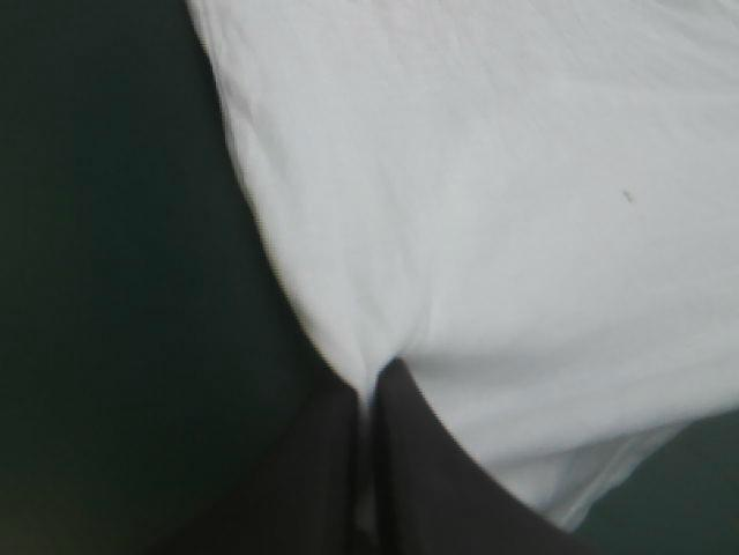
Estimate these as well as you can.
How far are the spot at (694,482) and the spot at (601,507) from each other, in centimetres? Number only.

3.4

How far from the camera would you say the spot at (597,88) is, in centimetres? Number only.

24.2

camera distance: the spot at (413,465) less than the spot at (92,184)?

yes

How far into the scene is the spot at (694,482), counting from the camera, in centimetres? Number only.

19.2

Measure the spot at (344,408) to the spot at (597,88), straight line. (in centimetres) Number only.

20.3

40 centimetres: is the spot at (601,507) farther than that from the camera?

no

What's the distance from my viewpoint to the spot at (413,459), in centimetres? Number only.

7.9

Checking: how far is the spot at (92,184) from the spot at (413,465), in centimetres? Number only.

18.1

